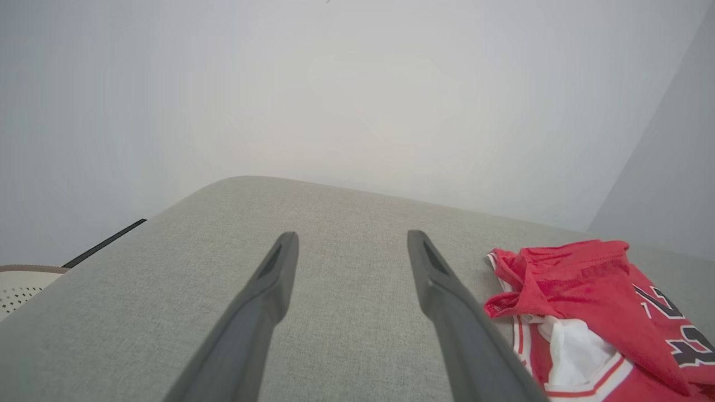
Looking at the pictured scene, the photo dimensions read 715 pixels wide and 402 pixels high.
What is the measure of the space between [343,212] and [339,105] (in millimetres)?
313

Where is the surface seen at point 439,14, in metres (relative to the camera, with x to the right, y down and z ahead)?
(0.166, -0.354, 0.539)

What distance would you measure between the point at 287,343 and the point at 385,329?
8.8cm

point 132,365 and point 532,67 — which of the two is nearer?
point 132,365

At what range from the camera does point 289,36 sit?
23.19 inches

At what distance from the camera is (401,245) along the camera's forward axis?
36.7cm

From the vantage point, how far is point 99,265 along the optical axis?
0.294 metres

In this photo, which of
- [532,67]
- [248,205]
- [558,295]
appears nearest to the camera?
[558,295]

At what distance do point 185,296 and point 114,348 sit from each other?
65mm

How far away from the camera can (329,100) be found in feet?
2.109

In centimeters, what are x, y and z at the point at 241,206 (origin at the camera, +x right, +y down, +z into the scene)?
(-18.3, 2.3, 43.5)

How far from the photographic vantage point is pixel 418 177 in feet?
2.324

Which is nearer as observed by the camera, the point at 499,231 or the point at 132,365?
the point at 132,365

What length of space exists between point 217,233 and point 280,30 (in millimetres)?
461

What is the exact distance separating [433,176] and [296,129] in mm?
365

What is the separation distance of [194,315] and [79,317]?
9.8cm

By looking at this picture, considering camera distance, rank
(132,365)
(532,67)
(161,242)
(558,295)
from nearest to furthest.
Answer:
(132,365), (558,295), (161,242), (532,67)

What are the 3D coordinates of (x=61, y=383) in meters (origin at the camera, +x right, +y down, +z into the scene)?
(-0.214, 0.140, 0.181)

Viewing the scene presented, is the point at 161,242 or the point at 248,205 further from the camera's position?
the point at 248,205

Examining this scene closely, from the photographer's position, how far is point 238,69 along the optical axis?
629 millimetres

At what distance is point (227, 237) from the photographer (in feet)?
1.164

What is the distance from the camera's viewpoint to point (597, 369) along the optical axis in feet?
0.713

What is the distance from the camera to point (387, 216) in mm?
440
